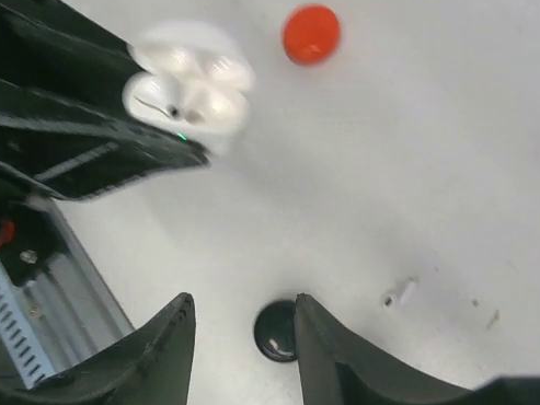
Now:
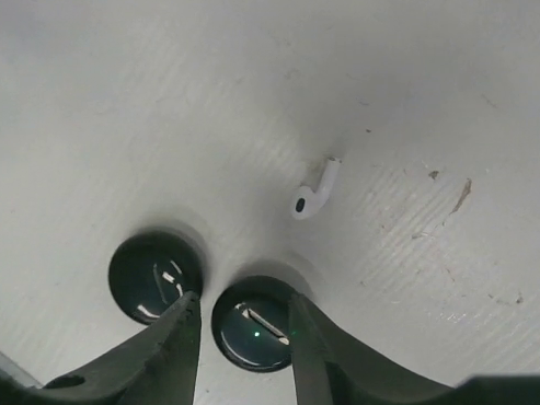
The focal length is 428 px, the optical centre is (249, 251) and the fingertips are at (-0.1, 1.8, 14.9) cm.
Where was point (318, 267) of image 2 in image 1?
[390, 345]
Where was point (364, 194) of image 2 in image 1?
[428, 306]
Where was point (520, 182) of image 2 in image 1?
[532, 320]
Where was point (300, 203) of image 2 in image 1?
[388, 300]
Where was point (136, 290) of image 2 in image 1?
[271, 332]
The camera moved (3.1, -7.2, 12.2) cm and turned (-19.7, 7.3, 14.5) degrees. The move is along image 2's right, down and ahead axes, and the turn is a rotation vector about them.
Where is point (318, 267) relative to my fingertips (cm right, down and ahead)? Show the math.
Match in image 1: (390, 345)
Lens distortion: small
Corrected for the turn = (390, 345) rotated by (19.7, -7.3, -14.5) degrees = (331, 167)
Parallax in y = 167 - 267 = -100 px
Pixels from centre = 167 - 251 = -84 px
Depth = (focal length * move down - pixels from centre * move ahead) / parallax = (428 * (-7.2) - (-84) * 12.2) / (-100) = (-3081.6 - (-1024.8)) / (-100) = -2056.8 / (-100) = 20.6 cm
Right of the camera = (x - centre x) * depth / focal length = (318 - 249) * 20.6 / 428 = 3.3 cm
Down from the camera = (y - centre y) * depth / focal length = (267 - 251) * 20.6 / 428 = 0.8 cm
From the fingertips = (right, down, depth) - fingertips = (3.3, 0.8, 20.6) - (-0.1, 1.8, 14.9) = (3.4, -1.0, 5.7) cm
Between the fingers? no
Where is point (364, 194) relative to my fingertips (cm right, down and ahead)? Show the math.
Match in image 1: (428, 306)
Lens distortion: small
Corrected for the turn = (428, 306) rotated by (19.7, -7.3, -14.5) degrees = (361, 119)
Parallax in y = 119 - 194 = -75 px
Pixels from centre = 119 - 251 = -132 px
Depth = (focal length * move down - pixels from centre * move ahead) / parallax = (428 * (-7.2) - (-132) * 12.2) / (-75) = (-3081.6 - (-1610.4)) / (-75) = -1471.2 / (-75) = 19.6 cm
Right of the camera = (x - centre x) * depth / focal length = (364 - 249) * 19.6 / 428 = 5.3 cm
Down from the camera = (y - centre y) * depth / focal length = (194 - 251) * 19.6 / 428 = -2.6 cm
From the fingertips = (right, down, depth) - fingertips = (5.3, -2.6, 19.6) - (-0.1, 1.8, 14.9) = (5.4, -4.4, 4.7) cm
Between the fingers? no
